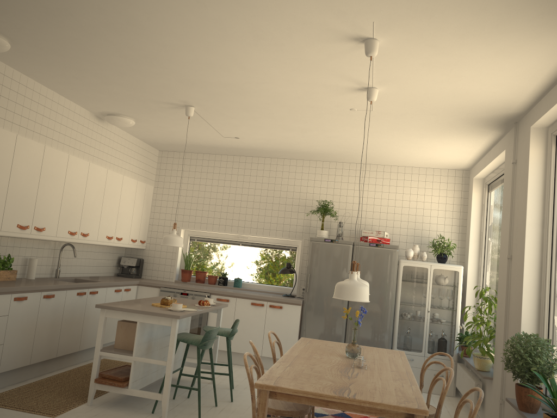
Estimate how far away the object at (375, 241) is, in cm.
642.6
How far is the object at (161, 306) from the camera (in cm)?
464.4
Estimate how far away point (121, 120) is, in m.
5.719
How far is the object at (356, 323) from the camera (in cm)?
360.2
